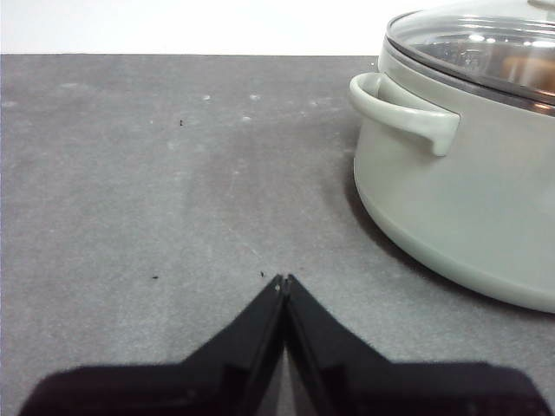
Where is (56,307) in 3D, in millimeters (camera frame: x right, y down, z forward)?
(-139, 60, 242)

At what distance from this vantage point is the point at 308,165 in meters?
0.397

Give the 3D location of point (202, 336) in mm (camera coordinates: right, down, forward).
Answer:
(-48, 75, 231)

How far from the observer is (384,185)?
26.5 cm

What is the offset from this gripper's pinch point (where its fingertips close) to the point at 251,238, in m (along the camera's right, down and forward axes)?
(-0.025, -0.004, 0.169)

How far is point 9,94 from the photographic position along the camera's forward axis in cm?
50.4

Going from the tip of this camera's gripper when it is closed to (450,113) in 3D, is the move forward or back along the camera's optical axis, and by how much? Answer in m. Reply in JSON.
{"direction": "forward", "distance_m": 0.074}

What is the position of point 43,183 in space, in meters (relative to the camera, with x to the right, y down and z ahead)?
(-0.210, -0.022, 0.346)

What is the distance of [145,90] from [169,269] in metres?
0.349

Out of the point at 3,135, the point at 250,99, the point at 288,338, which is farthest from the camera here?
the point at 250,99

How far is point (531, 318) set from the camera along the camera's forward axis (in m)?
0.254

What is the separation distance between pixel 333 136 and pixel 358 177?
152 millimetres

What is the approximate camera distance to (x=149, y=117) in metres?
0.468

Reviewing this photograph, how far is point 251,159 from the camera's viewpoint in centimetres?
39.9

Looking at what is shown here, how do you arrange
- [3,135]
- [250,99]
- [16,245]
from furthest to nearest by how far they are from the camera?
[250,99]
[3,135]
[16,245]

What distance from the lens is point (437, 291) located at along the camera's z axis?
0.268 metres

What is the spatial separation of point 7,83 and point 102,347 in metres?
0.480

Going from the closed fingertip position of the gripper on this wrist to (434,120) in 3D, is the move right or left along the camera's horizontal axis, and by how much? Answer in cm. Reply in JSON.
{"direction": "right", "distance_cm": 7.8}

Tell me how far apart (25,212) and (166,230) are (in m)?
0.115

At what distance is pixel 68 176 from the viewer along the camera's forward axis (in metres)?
0.357

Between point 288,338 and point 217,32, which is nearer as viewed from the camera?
point 288,338

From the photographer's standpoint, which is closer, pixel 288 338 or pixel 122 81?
pixel 288 338

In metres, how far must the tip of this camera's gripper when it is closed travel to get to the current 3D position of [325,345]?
0.049

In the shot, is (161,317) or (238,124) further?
(238,124)

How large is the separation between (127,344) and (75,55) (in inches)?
22.90

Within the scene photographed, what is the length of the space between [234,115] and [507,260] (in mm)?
353

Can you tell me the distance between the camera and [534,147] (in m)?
0.190
